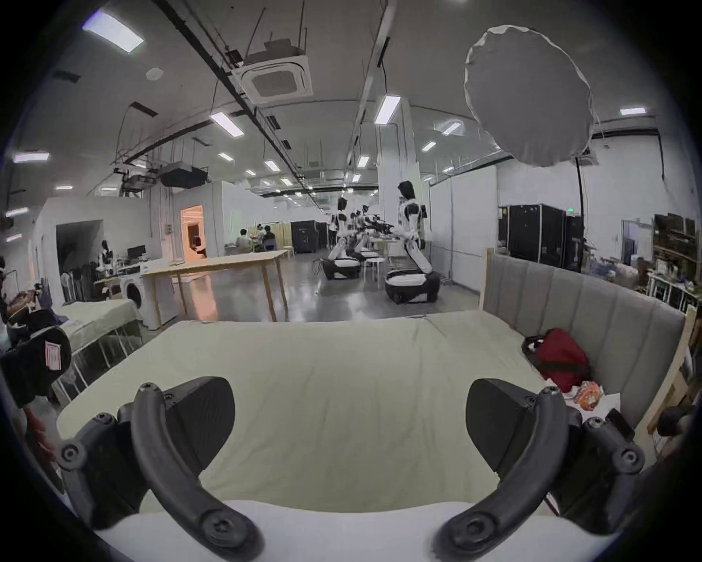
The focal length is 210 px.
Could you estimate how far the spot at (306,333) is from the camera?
100cm
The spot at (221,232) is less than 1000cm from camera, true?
yep
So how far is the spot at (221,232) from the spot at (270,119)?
418cm
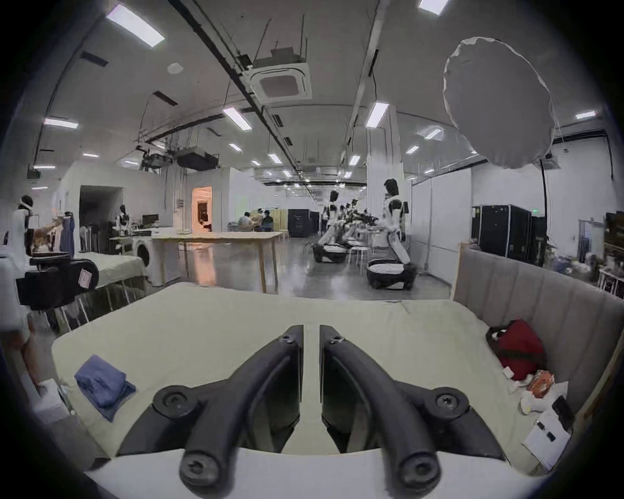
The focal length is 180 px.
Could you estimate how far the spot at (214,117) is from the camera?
355cm
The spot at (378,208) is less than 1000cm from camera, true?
yep
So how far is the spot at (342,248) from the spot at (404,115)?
559cm
